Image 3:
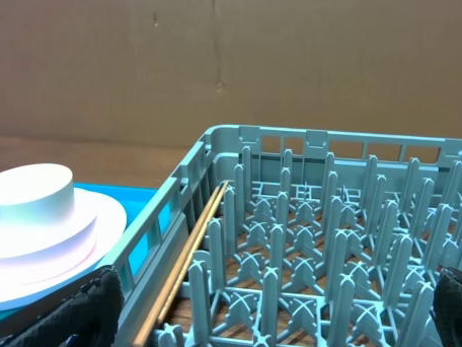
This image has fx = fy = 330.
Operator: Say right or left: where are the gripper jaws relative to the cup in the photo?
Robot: right
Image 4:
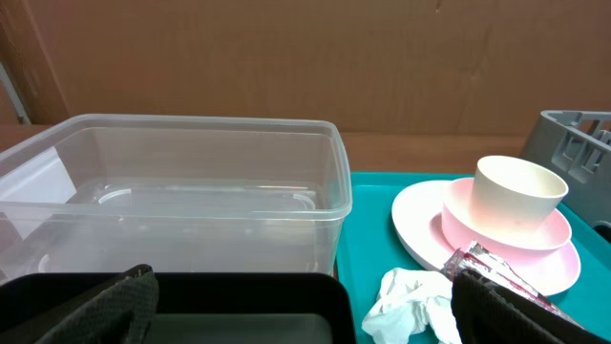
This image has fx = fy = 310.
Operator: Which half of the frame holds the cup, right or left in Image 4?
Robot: right
